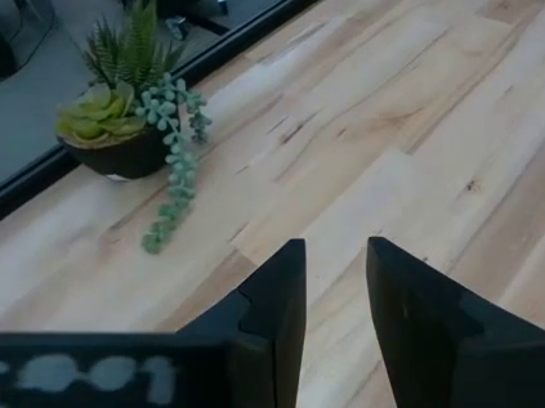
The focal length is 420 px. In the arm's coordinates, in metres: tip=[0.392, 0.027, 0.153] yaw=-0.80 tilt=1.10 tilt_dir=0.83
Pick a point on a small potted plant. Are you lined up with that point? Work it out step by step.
Small potted plant: at (120, 134)
Going straight down, the gripper lands: below the picture
Gap right in the picture ~ -0.163 m
Gap up in the picture ~ 0.186 m
Picture right, in the arm's axes = (cos(yaw), sin(yaw)) = (cos(-0.80), sin(-0.80)) = (0.697, -0.717)
Picture up, in the arm's axes = (-sin(yaw), cos(yaw)) = (0.717, 0.697)
Move = gap right * picture right + gap up * picture up = -0.163 * (0.697, -0.717) + 0.186 * (0.717, 0.697) = (0.020, 0.247) m
Goal = tip + move = (0.392, 0.027) + (0.020, 0.247) = (0.412, 0.274) m
Distance to move = sqrt(0.020**2 + 0.247**2) = 0.248 m
Lined up (within 0.02 m)? 0.248 >= 0.02, so no
